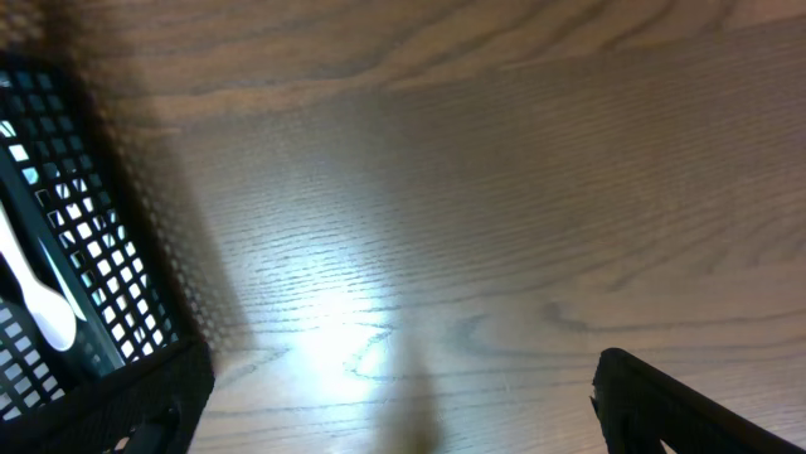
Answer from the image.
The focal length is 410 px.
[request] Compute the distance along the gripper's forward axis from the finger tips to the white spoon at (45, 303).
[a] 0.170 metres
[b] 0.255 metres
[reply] a
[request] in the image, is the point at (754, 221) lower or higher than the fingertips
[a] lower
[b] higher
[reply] b
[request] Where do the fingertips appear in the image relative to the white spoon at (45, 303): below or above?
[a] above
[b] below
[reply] b
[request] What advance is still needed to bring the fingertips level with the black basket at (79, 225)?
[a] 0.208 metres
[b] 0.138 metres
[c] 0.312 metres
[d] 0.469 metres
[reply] b
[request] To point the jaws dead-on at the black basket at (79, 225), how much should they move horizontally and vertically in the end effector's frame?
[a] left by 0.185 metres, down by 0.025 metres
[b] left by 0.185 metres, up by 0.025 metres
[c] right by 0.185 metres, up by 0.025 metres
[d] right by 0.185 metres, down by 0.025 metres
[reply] a
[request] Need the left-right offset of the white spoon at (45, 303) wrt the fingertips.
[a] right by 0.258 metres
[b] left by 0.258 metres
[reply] b
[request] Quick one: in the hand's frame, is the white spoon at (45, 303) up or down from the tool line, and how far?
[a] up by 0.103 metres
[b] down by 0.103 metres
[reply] b
